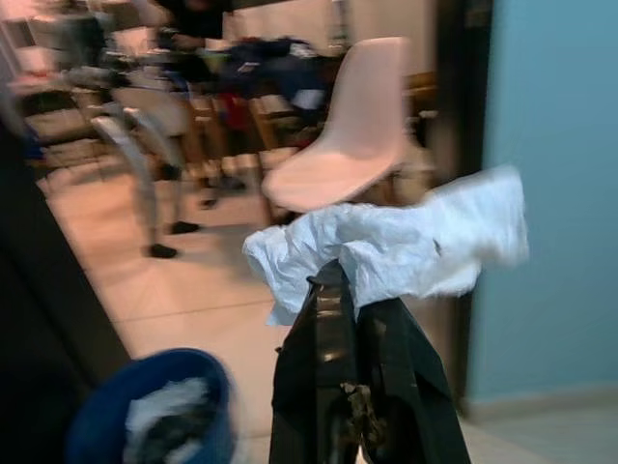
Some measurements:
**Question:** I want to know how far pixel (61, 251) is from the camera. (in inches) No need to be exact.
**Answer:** ~31 in

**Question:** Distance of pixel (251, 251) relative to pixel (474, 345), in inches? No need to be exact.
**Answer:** ~27 in

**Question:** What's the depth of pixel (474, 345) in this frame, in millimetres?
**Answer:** ~735 mm

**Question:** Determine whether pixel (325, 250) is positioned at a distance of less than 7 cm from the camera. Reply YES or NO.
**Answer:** NO

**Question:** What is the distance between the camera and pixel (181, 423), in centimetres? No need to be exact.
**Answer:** ~76 cm

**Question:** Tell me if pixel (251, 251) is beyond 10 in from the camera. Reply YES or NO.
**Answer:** NO

